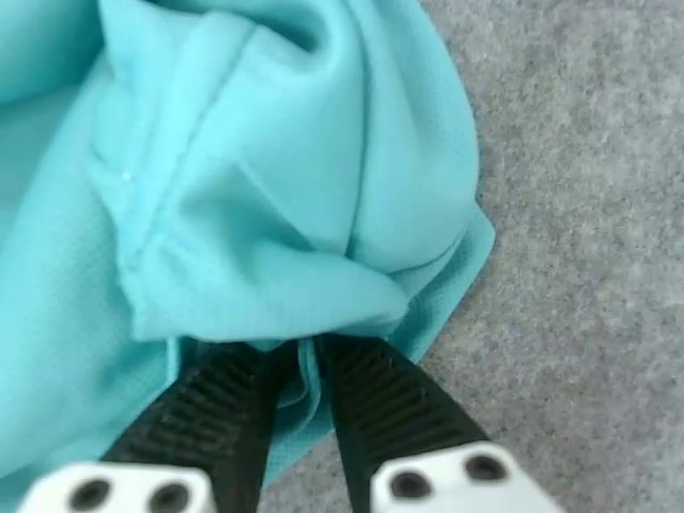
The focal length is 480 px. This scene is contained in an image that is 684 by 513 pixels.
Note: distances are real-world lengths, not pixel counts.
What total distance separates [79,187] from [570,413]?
5.48 inches

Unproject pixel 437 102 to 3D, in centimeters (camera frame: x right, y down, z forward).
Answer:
(2.3, -3.4, 11.0)

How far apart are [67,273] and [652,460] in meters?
0.166

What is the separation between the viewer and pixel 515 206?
13.1 centimetres

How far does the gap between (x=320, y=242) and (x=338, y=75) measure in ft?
0.110

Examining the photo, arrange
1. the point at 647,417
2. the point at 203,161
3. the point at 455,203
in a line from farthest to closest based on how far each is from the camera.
1. the point at 647,417
2. the point at 455,203
3. the point at 203,161

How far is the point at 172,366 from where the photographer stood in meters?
0.111

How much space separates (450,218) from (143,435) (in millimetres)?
77

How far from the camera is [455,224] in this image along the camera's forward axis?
11.4cm

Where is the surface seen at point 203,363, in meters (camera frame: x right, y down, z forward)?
(-0.028, 0.024, 0.102)

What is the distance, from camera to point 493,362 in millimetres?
134

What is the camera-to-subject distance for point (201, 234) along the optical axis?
0.092 meters

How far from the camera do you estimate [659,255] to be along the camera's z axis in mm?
138

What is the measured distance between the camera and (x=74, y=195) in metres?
0.103

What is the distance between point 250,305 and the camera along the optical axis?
0.093 meters

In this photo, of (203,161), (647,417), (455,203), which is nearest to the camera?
(203,161)

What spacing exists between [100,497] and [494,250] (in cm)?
10.4

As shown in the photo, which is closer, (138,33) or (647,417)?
(138,33)

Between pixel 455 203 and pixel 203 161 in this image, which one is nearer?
pixel 203 161

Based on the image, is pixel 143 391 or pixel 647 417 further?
pixel 647 417

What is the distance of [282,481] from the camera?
12.9 cm

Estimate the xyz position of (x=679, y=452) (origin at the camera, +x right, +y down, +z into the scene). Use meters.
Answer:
(0.103, 0.061, 0.146)

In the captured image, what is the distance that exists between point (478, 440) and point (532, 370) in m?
0.060
